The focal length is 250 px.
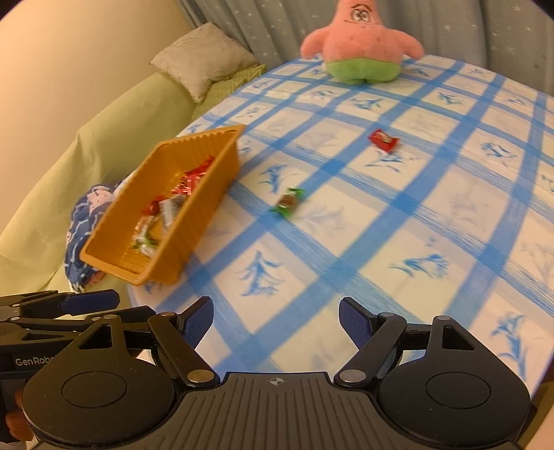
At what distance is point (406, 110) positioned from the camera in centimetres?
35.3

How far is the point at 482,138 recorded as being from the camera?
0.864ft

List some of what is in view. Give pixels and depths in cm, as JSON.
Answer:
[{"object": "pink star plush", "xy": [362, 41], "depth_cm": 34.8}, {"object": "red-wrapped candy", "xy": [383, 140], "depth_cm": 30.9}, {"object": "orange tray", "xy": [207, 193], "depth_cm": 32.4}, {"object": "green-wrapped candy", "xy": [287, 203], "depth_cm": 30.4}]

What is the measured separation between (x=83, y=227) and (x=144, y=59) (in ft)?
3.52

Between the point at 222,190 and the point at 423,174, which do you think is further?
the point at 222,190

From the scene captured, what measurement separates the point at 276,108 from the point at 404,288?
1.457ft

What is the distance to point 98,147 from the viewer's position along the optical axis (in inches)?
41.12

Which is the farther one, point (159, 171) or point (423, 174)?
point (159, 171)

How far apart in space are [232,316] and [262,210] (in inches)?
5.56

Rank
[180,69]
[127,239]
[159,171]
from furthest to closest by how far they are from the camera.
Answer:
1. [180,69]
2. [159,171]
3. [127,239]

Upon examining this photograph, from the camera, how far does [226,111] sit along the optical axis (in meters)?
0.58

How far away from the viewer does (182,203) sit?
377mm

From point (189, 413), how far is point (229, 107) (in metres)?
0.67

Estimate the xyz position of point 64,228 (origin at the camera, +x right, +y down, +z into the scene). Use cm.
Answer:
(-122.6, -6.2, 112.1)

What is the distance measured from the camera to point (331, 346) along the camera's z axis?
0.668 ft

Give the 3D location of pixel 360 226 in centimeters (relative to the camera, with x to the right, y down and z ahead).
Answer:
(8.8, -1.4, 26.5)

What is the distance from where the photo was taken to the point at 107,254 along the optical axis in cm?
36.3

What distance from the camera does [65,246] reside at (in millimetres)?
1175
